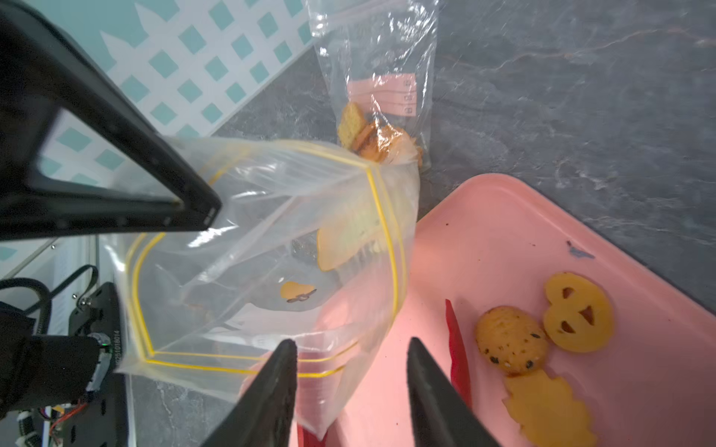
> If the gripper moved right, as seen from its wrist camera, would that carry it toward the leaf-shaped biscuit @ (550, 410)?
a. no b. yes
b
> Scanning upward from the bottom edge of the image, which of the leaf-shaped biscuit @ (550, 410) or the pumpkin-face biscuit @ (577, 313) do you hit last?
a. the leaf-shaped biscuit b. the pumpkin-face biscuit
b
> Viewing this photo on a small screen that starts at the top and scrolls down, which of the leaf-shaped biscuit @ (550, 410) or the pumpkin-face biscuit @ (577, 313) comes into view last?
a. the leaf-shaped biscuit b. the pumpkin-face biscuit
a
